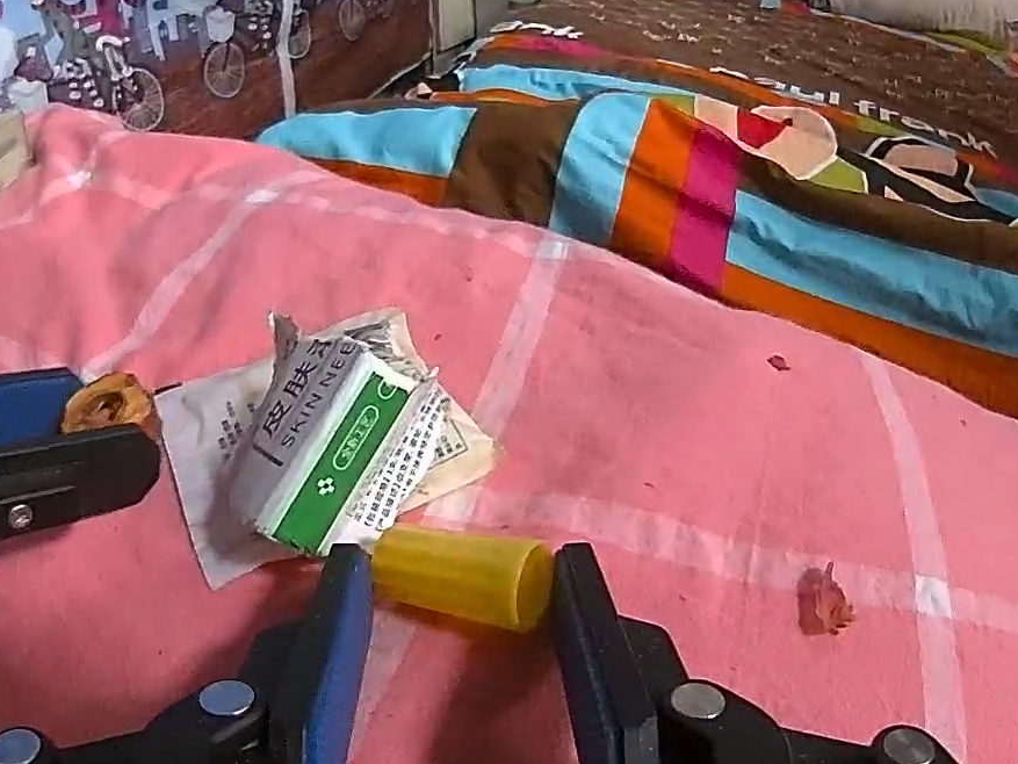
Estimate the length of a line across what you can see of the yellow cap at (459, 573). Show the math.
Real span ~ 1.5 cm
Opposite edges: (454, 623), (465, 532)
Apparent span = sqrt((465 - 454)**2 + (623 - 532)**2) = 92 px
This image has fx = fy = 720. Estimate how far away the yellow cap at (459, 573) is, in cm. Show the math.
Depth = focal length * real span / apparent span = 720 * 1.5 / 92 = 11.7 cm
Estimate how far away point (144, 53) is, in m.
0.828
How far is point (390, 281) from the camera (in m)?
0.199
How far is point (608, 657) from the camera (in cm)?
8.4
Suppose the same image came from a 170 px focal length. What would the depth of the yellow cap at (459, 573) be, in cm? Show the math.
Depth = focal length * real span / apparent span = 170 * 1.5 / 92 = 2.8 cm
